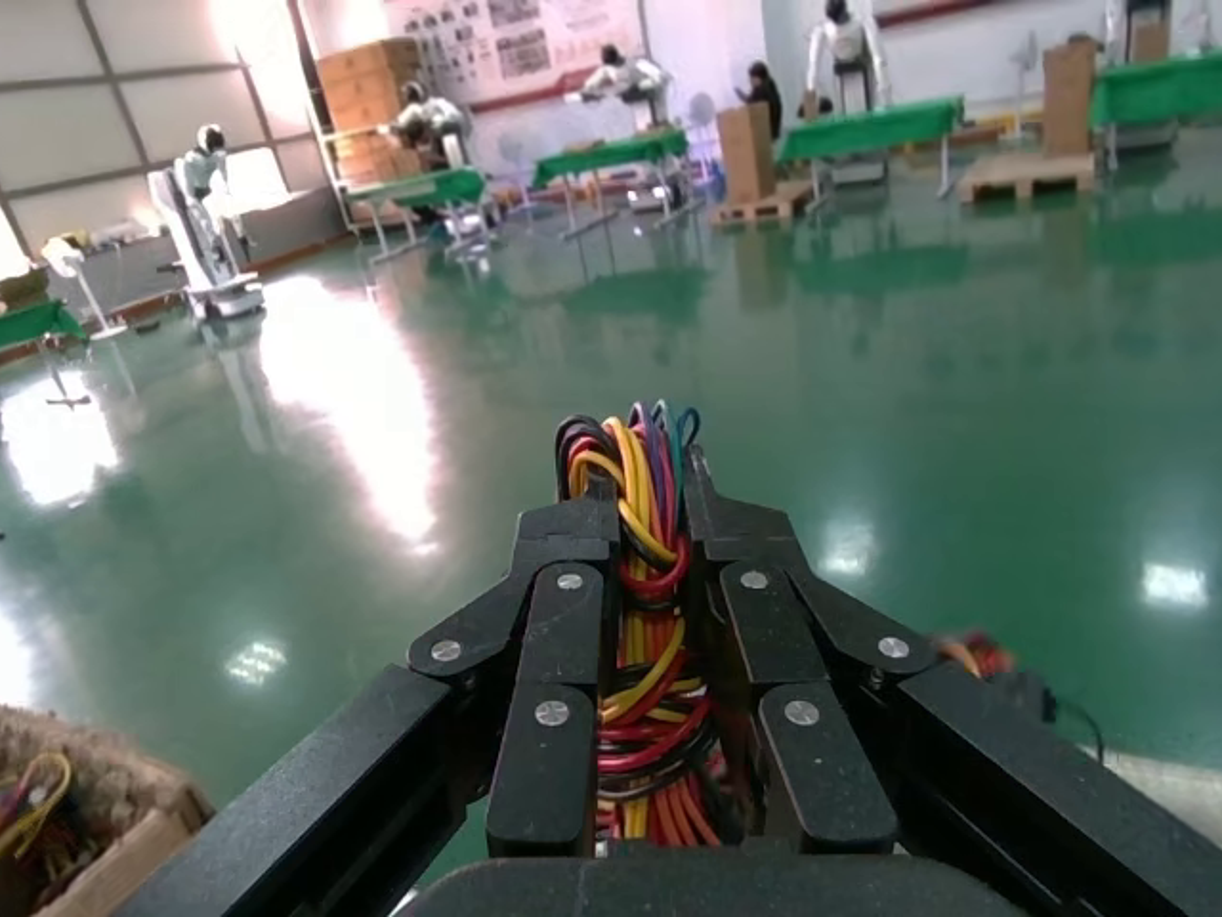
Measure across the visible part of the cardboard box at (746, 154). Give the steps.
True size ~ 73.2 cm
Edges: (741, 107), (753, 202)
Apparent size = sqrt((753 - 741)**2 + (202 - 107)**2) = 96 px
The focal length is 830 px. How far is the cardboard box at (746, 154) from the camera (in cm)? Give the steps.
Depth = focal length * true size / apparent size = 830 * 73.2 / 96 = 632.9 cm
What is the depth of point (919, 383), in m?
3.374
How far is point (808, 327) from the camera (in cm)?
420.2
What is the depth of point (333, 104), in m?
9.471
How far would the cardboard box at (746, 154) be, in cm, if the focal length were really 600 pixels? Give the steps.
Depth = focal length * true size / apparent size = 600 * 73.2 / 96 = 457.5 cm
